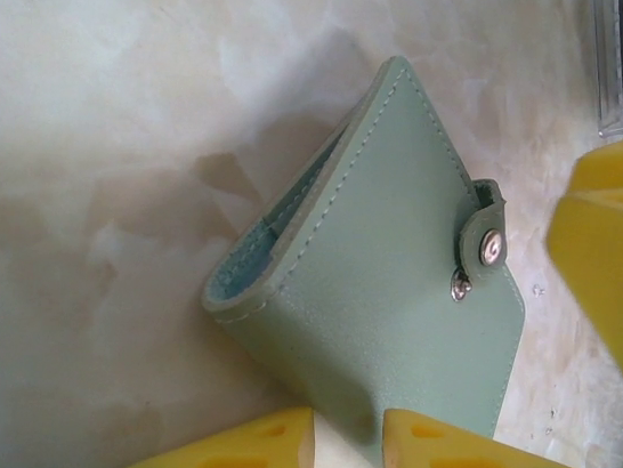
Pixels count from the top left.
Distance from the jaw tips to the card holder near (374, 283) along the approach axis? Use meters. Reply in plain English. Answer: In the gripper's forward direction, the gap from the tips to the card holder measures 0.011 meters.
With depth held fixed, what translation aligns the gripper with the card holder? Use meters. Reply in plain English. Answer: For the TCP to aim directly at the card holder, the required in-plane correction is 0.005 meters to the right and 0.028 meters up.
